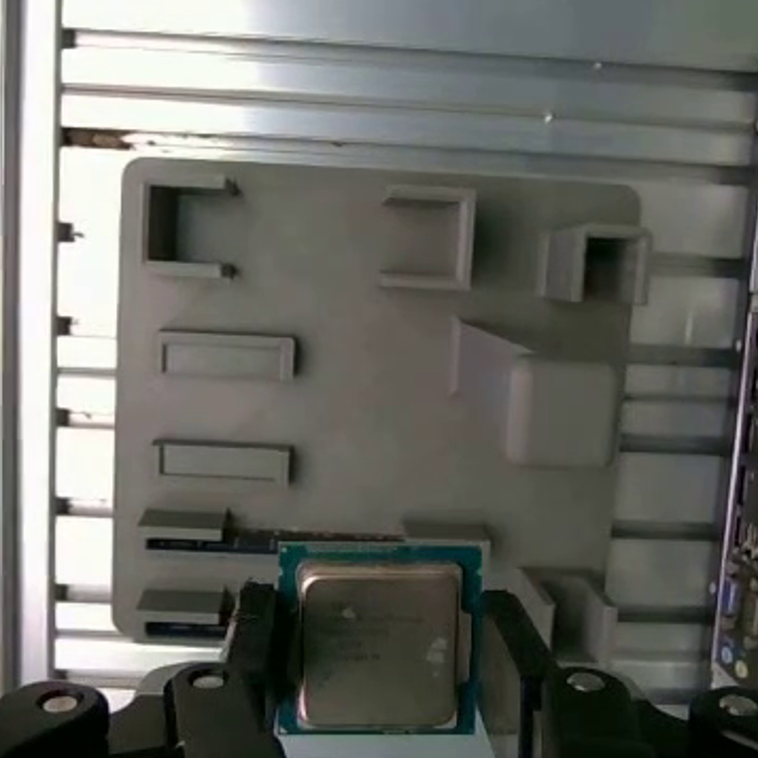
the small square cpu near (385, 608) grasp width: 32 mm
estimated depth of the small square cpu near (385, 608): 153 mm
